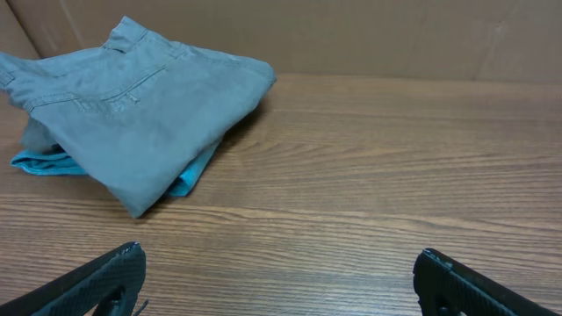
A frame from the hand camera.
The grey fabric at pixel <135, 100> lies roughly 31.7 centimeters from the fingertips.
